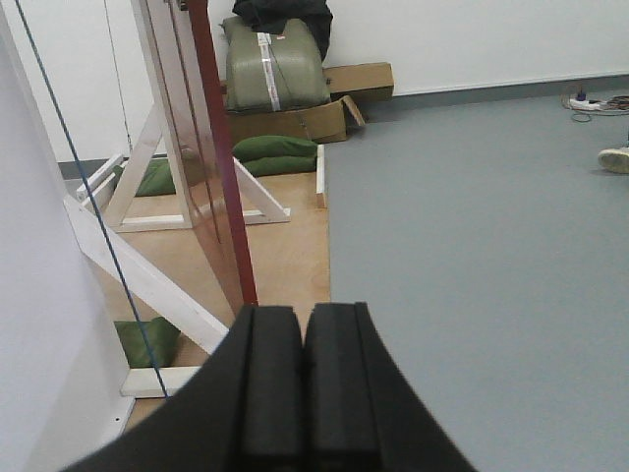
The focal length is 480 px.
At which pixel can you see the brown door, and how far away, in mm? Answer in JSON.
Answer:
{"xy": [225, 187], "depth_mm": 1173}

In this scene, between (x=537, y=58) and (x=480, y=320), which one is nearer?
(x=480, y=320)

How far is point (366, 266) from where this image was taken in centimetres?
179.2

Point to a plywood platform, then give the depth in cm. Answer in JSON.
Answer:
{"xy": [295, 247], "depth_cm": 194.3}

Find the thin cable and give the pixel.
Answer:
(98,216)

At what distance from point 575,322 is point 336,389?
1568mm

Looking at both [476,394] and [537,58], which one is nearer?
[476,394]

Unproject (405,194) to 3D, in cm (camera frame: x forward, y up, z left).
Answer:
(230.1, 10.1, -48.4)

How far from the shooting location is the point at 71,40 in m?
2.721

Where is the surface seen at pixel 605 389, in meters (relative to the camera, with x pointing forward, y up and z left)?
(1.207, -0.429, -0.745)

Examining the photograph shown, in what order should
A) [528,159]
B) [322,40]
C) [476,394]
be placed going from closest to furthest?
[476,394]
[528,159]
[322,40]

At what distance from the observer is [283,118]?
2966 mm

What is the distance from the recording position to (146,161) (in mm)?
2074

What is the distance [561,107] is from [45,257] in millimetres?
3215

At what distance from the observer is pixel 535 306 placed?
4.952 ft

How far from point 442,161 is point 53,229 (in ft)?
6.700

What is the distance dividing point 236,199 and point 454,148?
1.890 metres

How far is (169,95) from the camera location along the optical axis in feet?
5.444

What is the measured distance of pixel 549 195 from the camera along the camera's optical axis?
2.146 metres

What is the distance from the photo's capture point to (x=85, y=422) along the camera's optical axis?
1.090 m
